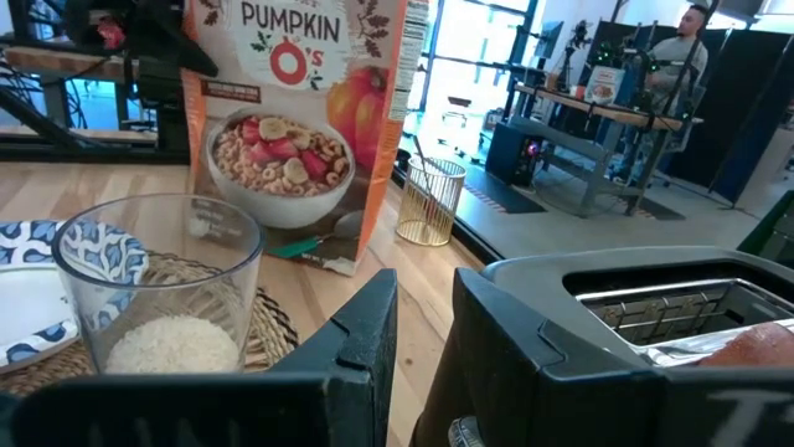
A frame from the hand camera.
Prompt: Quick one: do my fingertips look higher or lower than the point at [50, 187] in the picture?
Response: Lower.

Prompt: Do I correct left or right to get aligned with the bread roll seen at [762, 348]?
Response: Right.

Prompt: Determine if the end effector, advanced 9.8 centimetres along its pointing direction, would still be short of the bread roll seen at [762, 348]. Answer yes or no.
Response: No.

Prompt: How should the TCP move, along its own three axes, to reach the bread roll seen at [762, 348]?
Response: Right by 13.8 centimetres, down by 4.9 centimetres, forward by 3.9 centimetres.

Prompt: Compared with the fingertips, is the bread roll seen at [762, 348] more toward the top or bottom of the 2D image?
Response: Bottom.

